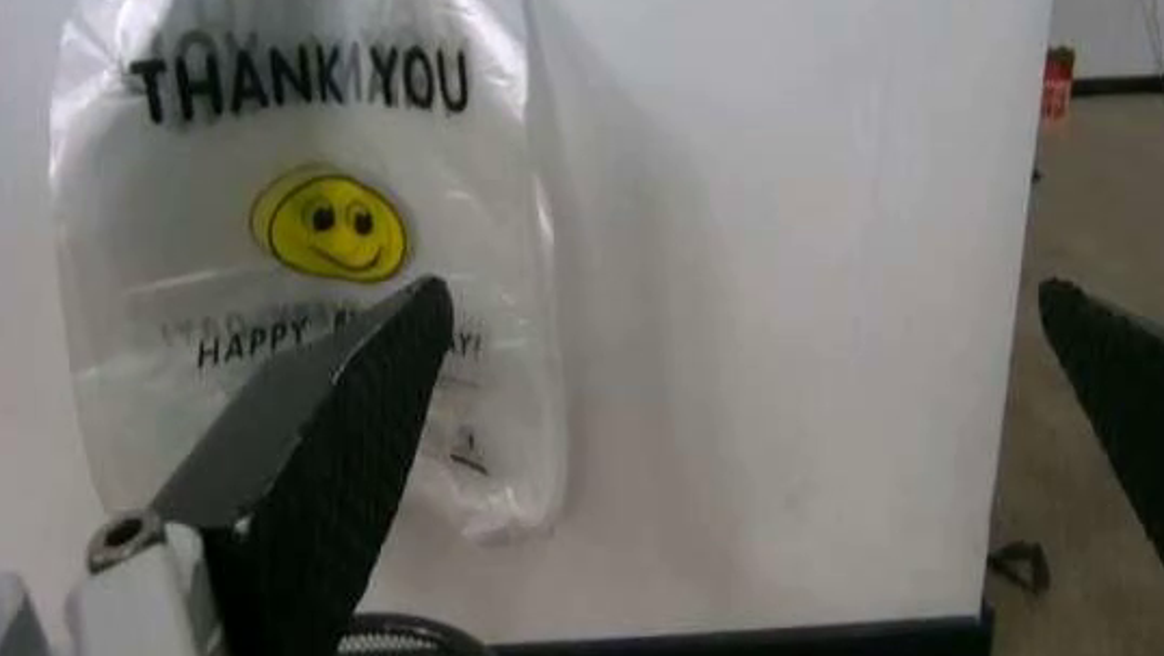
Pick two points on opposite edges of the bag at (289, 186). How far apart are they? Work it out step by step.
Physical size ≈ 27.7 cm
Edges: (55, 209), (529, 163)
Apparent size = √((529 − 55)² + (209 − 163)²) = 476 px
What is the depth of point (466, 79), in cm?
43.2
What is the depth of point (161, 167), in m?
0.432
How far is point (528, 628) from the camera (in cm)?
63.1
